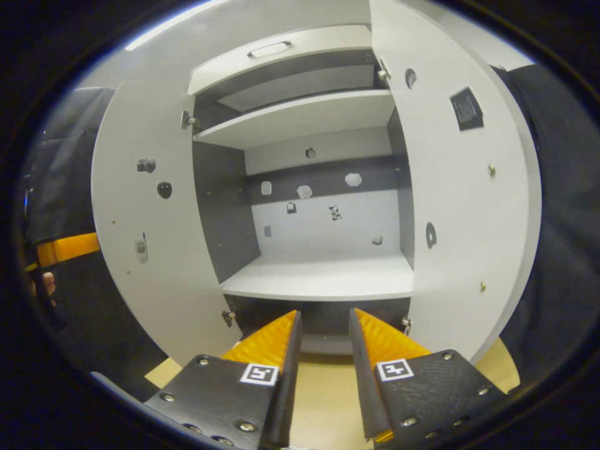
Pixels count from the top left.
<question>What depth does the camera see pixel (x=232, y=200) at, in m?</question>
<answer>Approximately 0.616 m</answer>
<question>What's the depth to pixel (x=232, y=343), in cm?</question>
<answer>Approximately 48.1 cm</answer>
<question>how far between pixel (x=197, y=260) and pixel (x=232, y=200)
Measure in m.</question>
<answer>Approximately 0.260 m</answer>
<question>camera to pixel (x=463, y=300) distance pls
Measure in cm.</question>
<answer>Approximately 13.2 cm</answer>
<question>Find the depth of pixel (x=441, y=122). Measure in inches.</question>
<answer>Approximately 5.5 in</answer>
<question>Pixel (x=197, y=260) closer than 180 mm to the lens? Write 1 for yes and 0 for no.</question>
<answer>0</answer>
